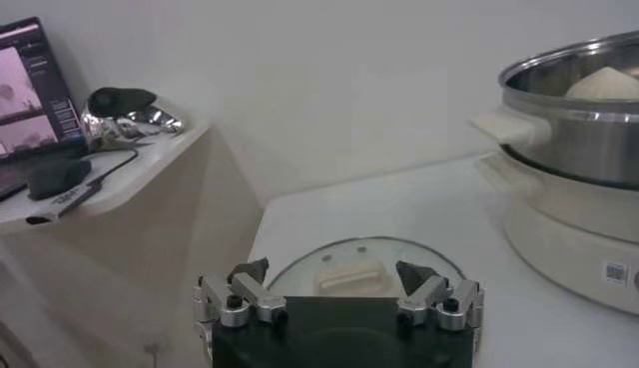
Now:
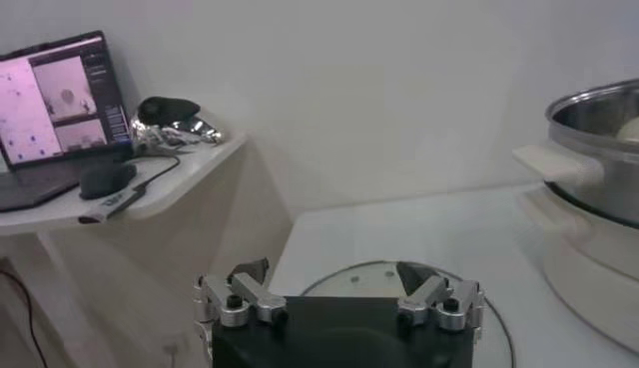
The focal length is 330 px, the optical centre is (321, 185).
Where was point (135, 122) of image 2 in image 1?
[86, 116]
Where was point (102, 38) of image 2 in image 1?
[39, 26]
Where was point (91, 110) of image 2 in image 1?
[35, 106]
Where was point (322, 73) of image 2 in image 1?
[282, 54]
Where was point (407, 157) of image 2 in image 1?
[373, 135]
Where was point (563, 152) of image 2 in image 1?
[515, 115]
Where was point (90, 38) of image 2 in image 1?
[25, 26]
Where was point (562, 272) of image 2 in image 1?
[521, 232]
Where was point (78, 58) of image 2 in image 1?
[13, 49]
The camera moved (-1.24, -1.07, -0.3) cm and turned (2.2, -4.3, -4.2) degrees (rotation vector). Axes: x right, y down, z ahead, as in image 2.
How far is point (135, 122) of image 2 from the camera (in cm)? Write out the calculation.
Match in image 1: (86, 116)
Lens distortion: small
With the camera's turn undone = (86, 116) rotated by (-2.2, 4.3, 4.2) degrees = (128, 117)
Shift in x = 128 - 135 = -7 px, too small to triangulate
Depth by eye ≈ 63.9 cm
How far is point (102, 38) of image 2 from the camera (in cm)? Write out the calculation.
Match in image 1: (39, 26)
Lens distortion: small
With the camera's turn undone = (39, 26) rotated by (-2.2, 4.3, 4.2) degrees = (95, 32)
Shift in x = 95 - 102 = -7 px, too small to triangulate
Depth by eye ≈ 65.0 cm
